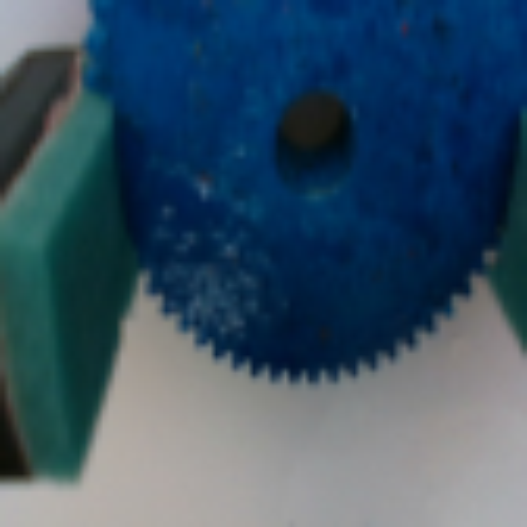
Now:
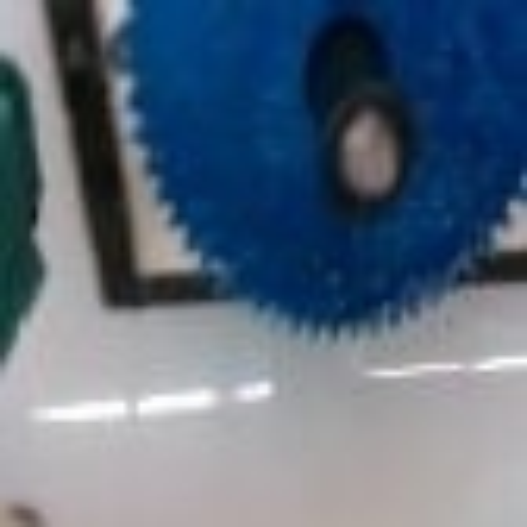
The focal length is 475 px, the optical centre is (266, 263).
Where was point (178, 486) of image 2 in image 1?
out of view
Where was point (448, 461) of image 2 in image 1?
out of view
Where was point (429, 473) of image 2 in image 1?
out of view
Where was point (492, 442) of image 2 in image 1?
out of view
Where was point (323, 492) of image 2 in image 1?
out of view
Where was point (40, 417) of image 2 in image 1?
out of view
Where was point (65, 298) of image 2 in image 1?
out of view
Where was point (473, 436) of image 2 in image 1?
out of view
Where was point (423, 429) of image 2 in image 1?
out of view
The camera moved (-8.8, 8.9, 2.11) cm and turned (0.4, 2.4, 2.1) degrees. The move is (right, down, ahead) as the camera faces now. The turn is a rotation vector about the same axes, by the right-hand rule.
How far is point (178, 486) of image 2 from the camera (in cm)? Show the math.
In image 1: out of view, so can't triangulate
Estimated depth ≈ 32.2 cm
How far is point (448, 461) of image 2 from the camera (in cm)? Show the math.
In image 1: out of view, so can't triangulate
Estimated depth ≈ 32.3 cm
